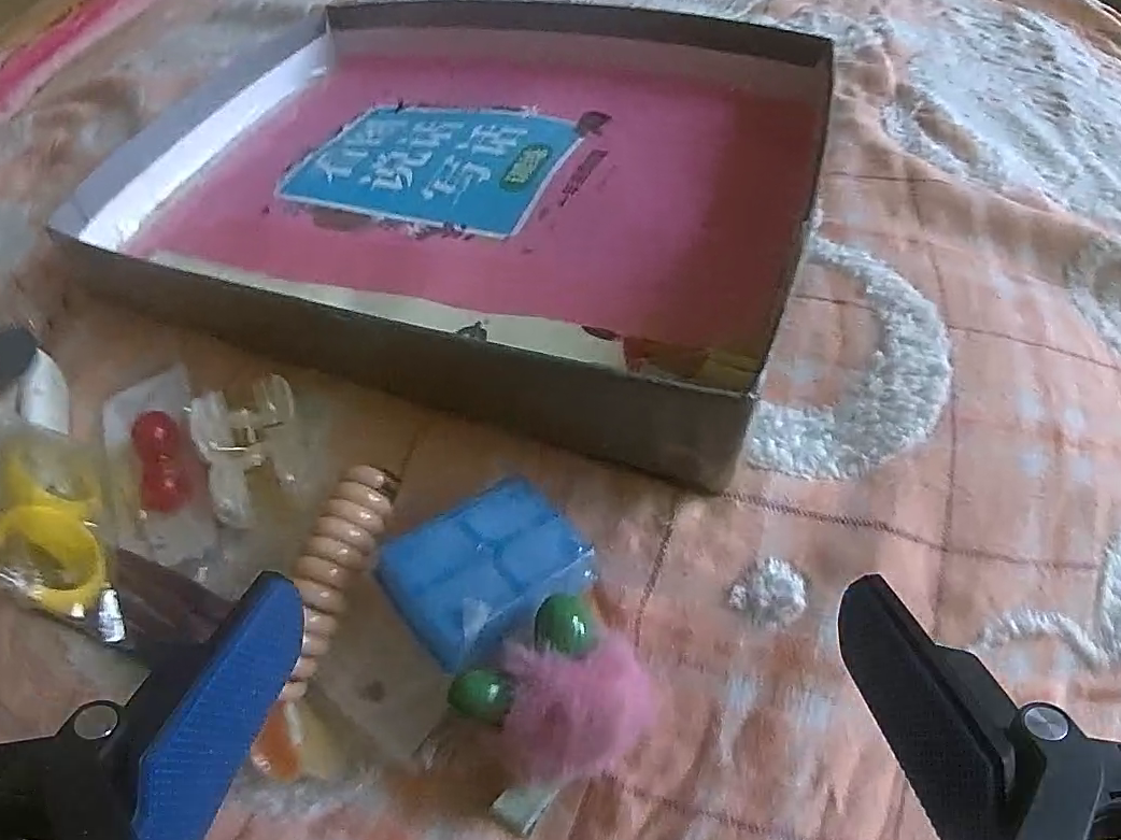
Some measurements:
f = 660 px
(1) Swiping on a touchscreen showing this image from the packet at (161, 463) straight over to the pink pompom, would the swipe go left or right?
[A] right [B] left
Solution: A
(2) If someone who confuses left with right were asked to point at the object on the right here, which would they point at, the pink pompom or the packet at (161, 463)?
[A] the pink pompom [B] the packet
Solution: B
